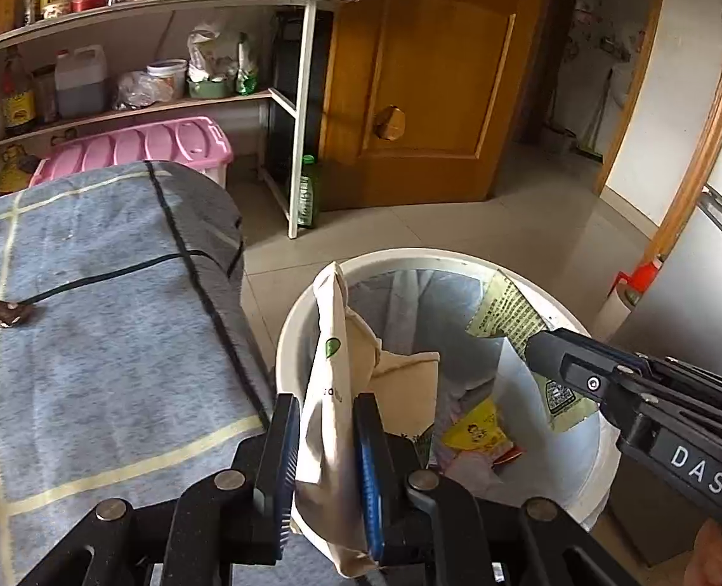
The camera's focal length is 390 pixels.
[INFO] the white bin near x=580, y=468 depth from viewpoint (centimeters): 21.5
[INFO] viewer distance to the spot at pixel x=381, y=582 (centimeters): 14.2
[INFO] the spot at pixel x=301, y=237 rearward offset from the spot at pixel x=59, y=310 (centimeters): 99.2
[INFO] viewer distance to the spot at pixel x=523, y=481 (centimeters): 26.9
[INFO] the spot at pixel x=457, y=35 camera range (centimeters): 105.1
